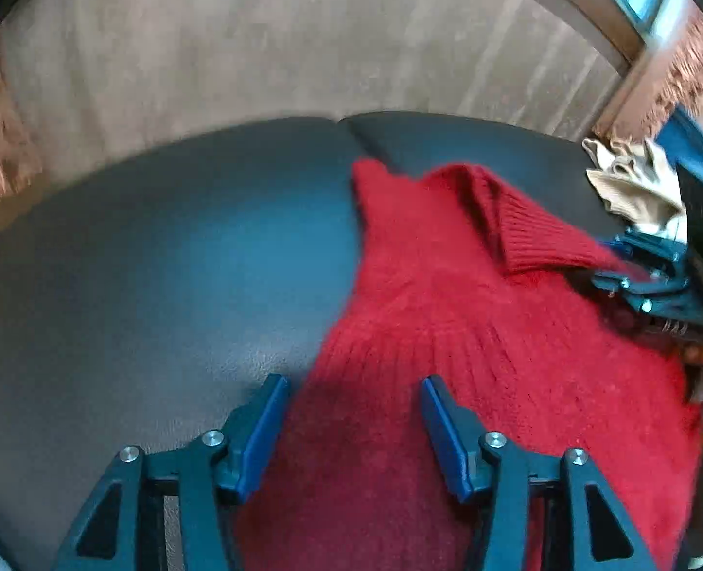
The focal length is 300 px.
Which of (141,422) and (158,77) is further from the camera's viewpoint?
(158,77)

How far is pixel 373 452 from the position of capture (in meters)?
0.12

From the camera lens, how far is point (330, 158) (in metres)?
0.26

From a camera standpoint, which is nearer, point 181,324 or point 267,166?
point 181,324

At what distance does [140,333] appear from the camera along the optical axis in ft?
0.51

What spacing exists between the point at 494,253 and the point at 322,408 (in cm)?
16.3

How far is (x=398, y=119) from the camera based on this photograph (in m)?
0.32

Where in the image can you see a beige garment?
(624,185)

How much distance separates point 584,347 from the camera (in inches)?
6.62

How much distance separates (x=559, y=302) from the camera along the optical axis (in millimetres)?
190

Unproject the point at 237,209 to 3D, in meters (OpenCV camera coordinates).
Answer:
(-0.086, -0.058, 0.211)

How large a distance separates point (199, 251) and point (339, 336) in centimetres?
11.3

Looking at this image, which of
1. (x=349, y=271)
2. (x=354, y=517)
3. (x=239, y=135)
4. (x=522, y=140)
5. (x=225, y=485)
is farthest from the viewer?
(x=522, y=140)

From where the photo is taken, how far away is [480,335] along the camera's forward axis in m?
0.17

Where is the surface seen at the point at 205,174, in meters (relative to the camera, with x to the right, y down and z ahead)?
(-0.126, -0.097, 0.226)

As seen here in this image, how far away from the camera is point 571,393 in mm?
143

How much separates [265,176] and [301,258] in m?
0.09

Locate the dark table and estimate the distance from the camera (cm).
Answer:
[167,277], 17.5 cm

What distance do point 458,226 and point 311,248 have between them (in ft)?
0.37

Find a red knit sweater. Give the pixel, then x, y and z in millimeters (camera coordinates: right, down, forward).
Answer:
[483, 350], at (77, 37, 160)
